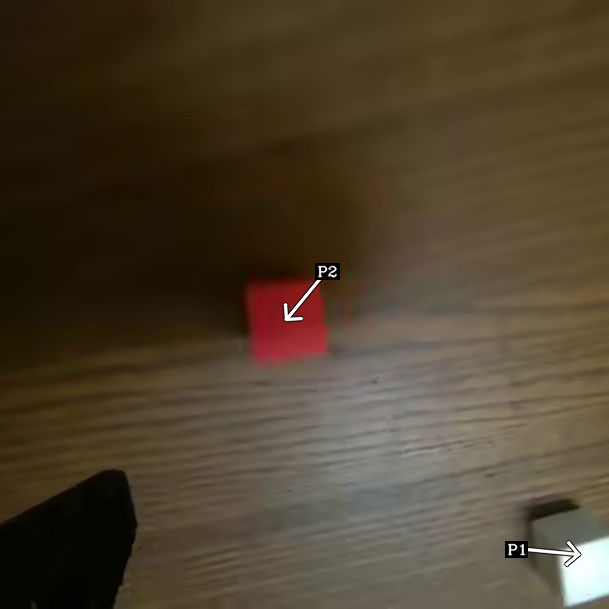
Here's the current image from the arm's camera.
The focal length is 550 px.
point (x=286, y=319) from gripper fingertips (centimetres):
12.5
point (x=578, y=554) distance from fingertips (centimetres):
16.9
